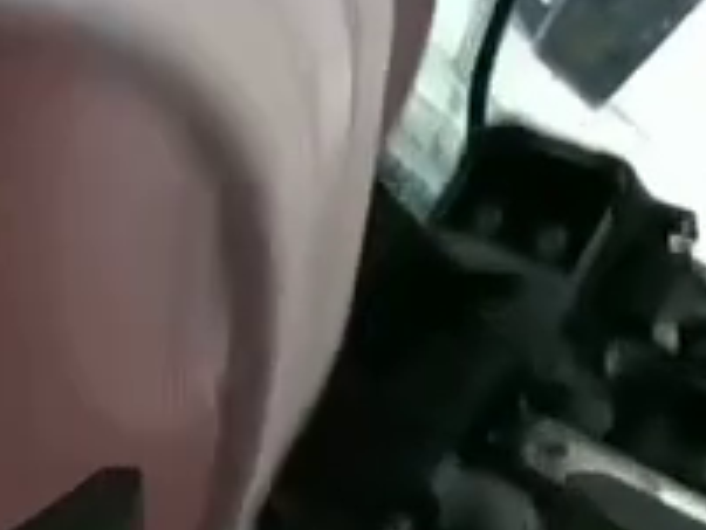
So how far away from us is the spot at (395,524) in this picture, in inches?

8.5 in

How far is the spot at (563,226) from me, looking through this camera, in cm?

27.7 cm

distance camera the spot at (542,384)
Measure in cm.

22.9 cm

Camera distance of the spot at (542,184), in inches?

11.2 in

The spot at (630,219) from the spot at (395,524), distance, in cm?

10.1 cm

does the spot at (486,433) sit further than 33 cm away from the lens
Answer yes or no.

no

